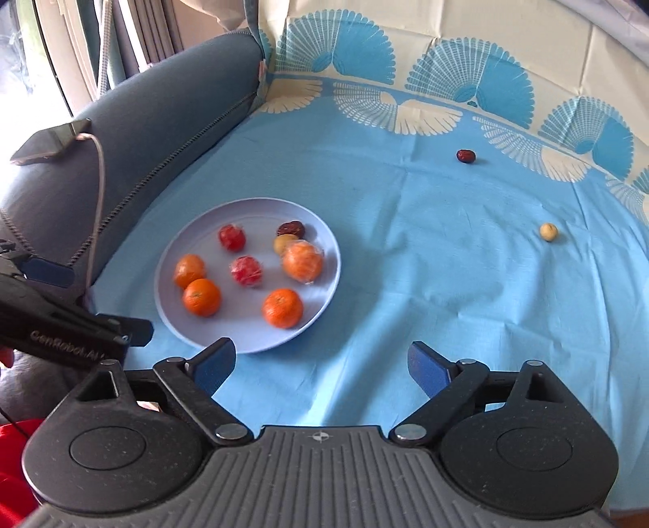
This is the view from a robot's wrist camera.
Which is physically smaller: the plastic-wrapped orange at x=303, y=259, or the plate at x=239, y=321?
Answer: the plastic-wrapped orange
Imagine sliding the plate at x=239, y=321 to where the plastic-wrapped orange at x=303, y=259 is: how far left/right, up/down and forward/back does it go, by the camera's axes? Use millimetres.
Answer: right by 61mm / up by 60mm / forward by 10mm
